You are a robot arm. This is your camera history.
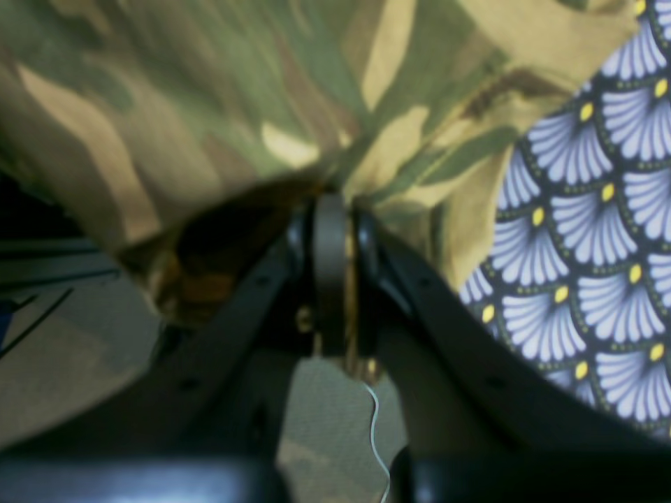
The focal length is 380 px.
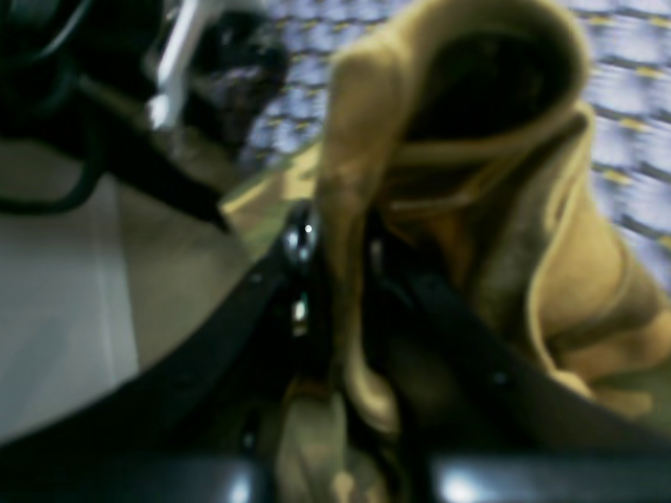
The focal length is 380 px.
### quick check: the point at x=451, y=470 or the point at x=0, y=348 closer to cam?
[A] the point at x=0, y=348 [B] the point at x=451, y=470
B

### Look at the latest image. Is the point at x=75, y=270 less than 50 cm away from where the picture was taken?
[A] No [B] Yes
A

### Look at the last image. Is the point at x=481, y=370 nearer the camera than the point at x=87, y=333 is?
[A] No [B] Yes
B

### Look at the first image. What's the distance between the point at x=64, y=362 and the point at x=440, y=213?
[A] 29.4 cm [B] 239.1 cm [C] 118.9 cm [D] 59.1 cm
C

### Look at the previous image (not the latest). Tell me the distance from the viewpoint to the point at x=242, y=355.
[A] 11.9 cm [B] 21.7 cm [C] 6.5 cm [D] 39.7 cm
C

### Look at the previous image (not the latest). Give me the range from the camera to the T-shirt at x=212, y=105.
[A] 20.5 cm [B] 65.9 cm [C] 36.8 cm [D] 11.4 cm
D

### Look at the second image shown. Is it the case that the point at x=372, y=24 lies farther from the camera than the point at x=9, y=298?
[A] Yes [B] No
B

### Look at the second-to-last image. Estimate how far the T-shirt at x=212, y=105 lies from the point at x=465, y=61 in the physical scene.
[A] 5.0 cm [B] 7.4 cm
B

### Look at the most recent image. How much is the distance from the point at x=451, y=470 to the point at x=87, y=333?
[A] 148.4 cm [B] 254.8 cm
A

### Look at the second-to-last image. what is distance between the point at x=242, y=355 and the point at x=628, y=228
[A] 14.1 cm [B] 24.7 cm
A

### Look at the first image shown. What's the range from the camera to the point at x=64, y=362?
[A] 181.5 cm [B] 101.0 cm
B

